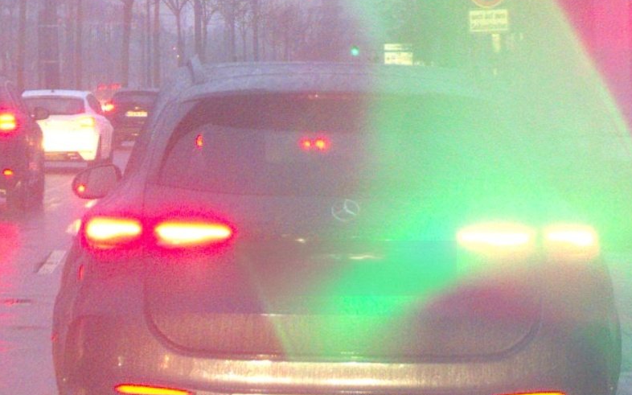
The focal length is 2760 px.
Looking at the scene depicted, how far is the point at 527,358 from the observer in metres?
8.20

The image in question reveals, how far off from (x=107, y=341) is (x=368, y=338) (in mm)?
773

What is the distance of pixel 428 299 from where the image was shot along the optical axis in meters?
8.23

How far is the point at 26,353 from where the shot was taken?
813 cm

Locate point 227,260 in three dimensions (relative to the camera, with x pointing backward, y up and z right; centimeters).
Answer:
(-824, -19, -26)

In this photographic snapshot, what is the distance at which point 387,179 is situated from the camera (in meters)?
8.23

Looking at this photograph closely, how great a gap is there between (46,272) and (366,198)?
97cm

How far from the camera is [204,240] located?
8.27 meters

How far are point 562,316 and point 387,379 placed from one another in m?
0.56

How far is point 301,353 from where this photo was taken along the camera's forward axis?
823cm

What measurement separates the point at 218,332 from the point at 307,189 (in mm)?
499

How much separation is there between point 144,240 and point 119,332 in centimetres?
28

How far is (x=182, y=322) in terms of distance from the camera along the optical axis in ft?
27.0

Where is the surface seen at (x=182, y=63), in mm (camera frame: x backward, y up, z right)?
(-8288, 399, -401)

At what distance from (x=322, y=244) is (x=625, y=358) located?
0.97m

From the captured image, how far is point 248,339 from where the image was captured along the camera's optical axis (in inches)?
323

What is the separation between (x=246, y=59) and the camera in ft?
26.9

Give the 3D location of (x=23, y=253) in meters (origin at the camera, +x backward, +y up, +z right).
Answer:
(-8.17, -0.16, -0.86)
